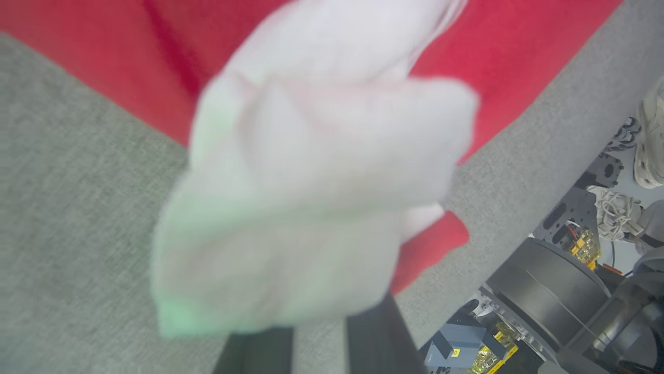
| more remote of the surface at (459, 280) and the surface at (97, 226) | the surface at (459, 280) |
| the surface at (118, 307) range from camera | 3.8 in |
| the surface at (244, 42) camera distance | 3.1 in |
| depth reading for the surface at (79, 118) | 3.1 in |
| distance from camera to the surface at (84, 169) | 3.2 in |
